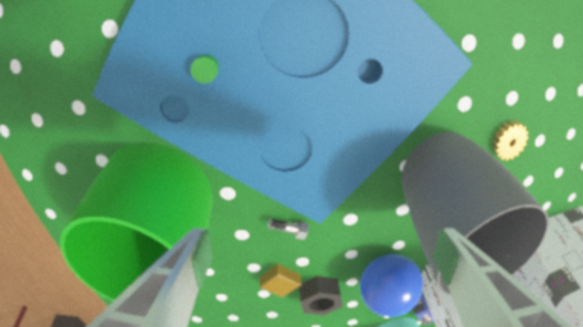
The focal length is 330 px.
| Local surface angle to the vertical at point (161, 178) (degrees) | 0 |
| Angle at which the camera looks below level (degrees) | 56 |
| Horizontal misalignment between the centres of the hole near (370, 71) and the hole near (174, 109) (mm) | 116 |
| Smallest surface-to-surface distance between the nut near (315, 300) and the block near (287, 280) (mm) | 11 |
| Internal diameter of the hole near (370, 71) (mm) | 15 |
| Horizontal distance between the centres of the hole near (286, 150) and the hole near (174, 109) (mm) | 72 |
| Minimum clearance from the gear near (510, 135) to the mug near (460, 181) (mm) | 15 |
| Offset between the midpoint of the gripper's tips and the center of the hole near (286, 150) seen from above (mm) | 17 |
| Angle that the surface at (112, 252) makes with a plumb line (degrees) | 0 |
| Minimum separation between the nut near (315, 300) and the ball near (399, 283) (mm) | 20 |
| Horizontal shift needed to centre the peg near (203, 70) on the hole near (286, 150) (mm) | 70 |
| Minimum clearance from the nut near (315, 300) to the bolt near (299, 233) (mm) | 64 |
